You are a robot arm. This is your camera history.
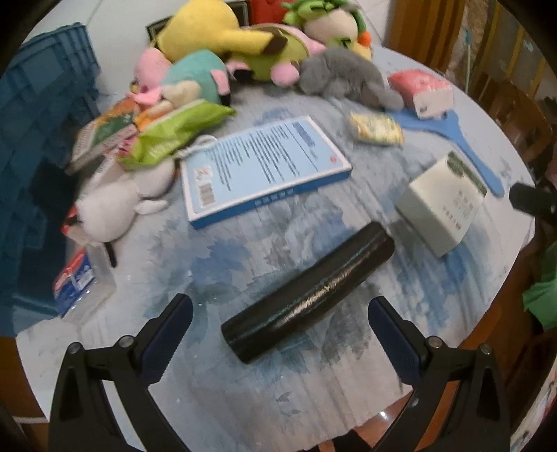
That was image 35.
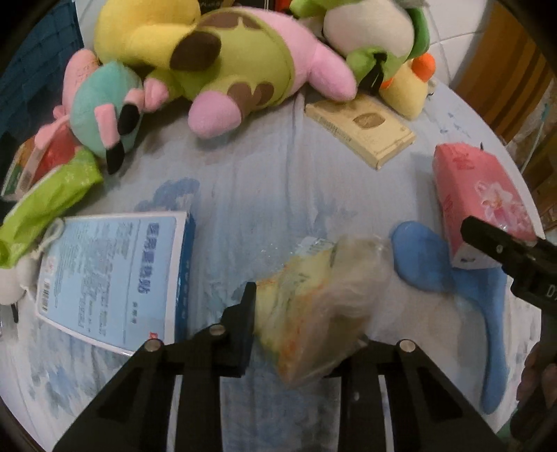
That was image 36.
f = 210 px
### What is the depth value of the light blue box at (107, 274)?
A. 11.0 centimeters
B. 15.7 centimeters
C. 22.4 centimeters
A

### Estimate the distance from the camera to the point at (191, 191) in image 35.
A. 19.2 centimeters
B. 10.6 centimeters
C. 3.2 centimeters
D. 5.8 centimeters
A

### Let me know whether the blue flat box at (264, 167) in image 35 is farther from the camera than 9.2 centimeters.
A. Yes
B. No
A

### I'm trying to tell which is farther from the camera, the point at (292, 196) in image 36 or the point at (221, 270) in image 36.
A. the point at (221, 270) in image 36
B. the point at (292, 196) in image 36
B

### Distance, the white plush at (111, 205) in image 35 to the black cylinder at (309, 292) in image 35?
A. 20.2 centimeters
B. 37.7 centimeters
A

